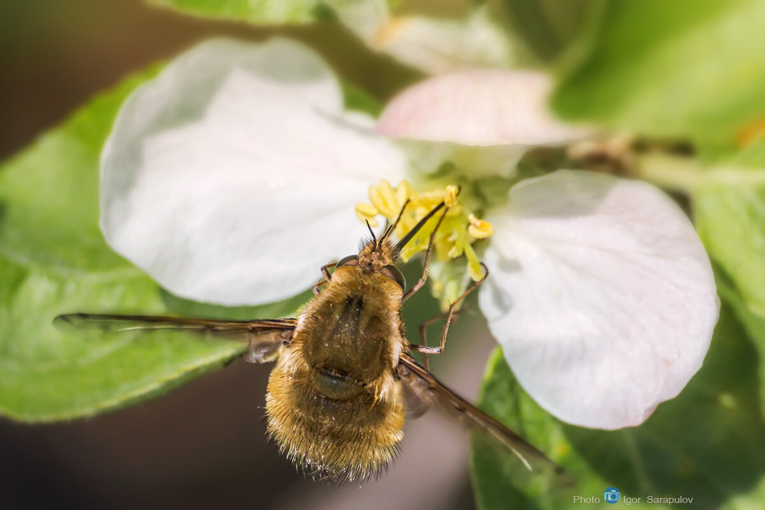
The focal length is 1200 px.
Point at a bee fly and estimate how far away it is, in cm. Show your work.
Position in the image: (343, 366)
Endpoints: (60, 317), (557, 470)
Size in the image = sqrt((557 - 60)^2 + (470 - 317)^2) = 520 px
True size ≈ 2.4 cm
Depth = focal length * true size / size in the image = 1200 * 2.4 / 520 = 5.5 cm
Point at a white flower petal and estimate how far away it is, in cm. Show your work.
Position in the image: (238, 173)
Endpoints: (103, 230), (370, 120)
Size in the image = sqrt((370 - 103)^2 + (230 - 120)^2) = 289 px
True size ≈ 1.4 cm
Depth = focal length * true size / size in the image = 1200 * 1.4 / 289 = 5.8 cm
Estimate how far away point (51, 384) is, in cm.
6.1
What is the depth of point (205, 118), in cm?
5.7
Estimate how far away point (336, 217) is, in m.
0.059
